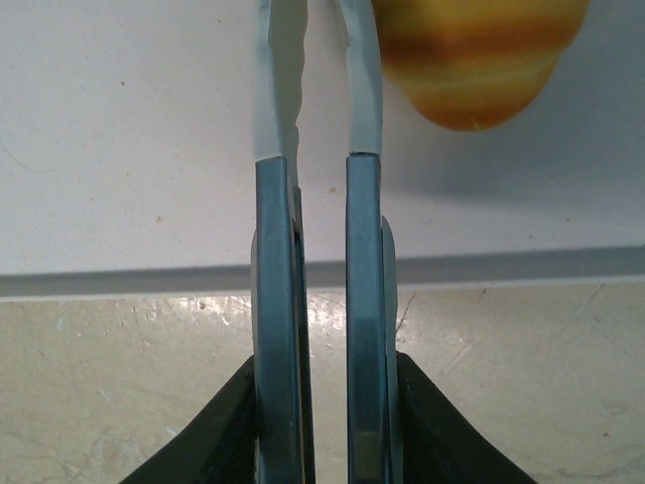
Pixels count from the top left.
Input: What is the Euclidean distance between the tray at (151, 151) and the spot at (222, 304) (mm)? Tell me briefly.
Output: Approximately 73 millimeters.
Input: Which of the spot at (328, 414) and the spot at (111, 107) is at the front, depth-wise? Answer in a sentence.
Output: The spot at (111, 107) is in front.
Input: What's the depth of the tray at (151, 151) in this frame (mm)? Tell me briefly.
Output: 165 millimeters, roughly.
Input: The spot at (222, 304) is how far from the camera (mm)? Tell me briefly.
Output: Roughly 182 millimeters from the viewpoint.
Input: Is the spot at (616, 418) at a shallower depth than the spot at (450, 84)?
Output: no
